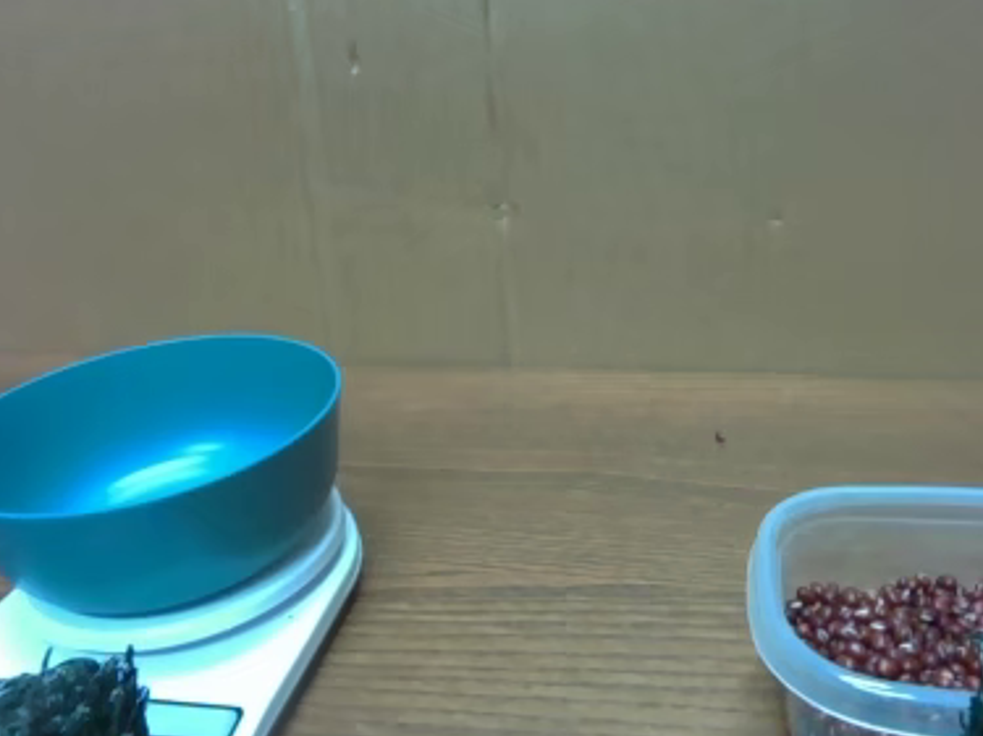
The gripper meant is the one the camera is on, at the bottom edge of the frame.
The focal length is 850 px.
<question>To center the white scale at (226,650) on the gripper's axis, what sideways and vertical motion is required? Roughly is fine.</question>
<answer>Left by 14 centimetres and down by 17 centimetres</answer>
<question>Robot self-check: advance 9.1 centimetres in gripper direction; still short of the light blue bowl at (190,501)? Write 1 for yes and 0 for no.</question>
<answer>1</answer>
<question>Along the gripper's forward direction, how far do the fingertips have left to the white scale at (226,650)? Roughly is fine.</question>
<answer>Approximately 20 centimetres</answer>
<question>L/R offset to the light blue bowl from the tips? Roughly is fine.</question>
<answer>Left by 13 centimetres</answer>
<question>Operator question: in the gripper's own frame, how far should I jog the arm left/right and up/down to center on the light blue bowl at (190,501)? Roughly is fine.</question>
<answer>Left by 13 centimetres and down by 9 centimetres</answer>
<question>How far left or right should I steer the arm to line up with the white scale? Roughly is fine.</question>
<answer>Left by 14 centimetres</answer>
